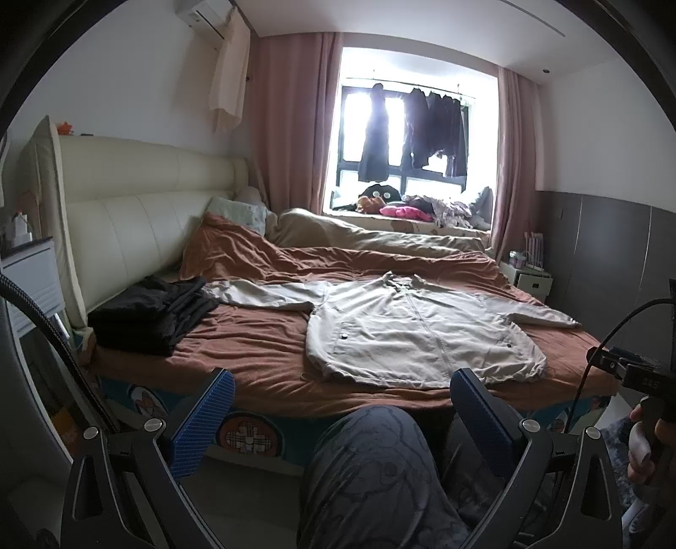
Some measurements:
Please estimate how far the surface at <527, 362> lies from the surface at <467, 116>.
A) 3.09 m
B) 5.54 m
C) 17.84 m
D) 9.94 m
A
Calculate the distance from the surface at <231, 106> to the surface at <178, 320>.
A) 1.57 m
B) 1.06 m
A
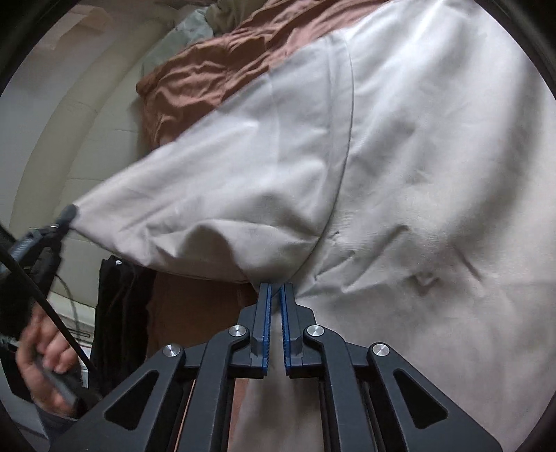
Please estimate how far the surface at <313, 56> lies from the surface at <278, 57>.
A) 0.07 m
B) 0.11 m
B
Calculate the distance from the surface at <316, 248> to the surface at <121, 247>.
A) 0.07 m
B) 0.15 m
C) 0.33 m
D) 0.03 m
B
